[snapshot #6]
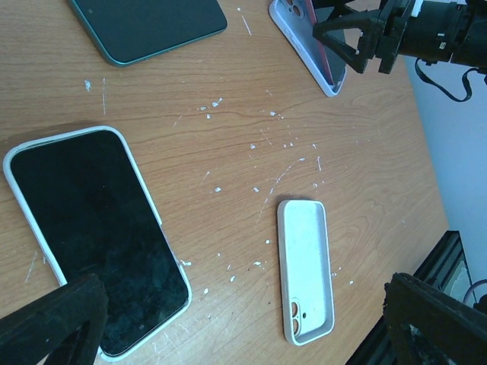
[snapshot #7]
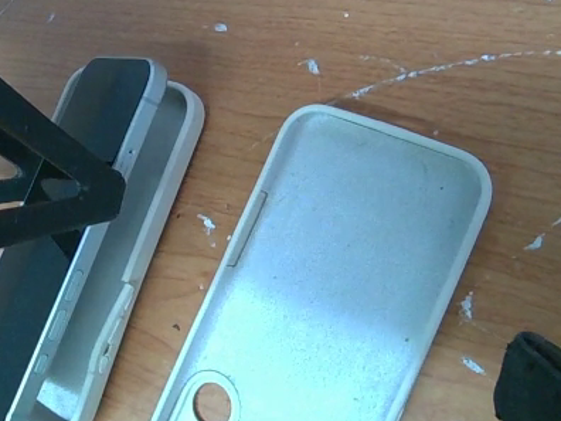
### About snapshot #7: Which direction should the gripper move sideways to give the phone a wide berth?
Right.

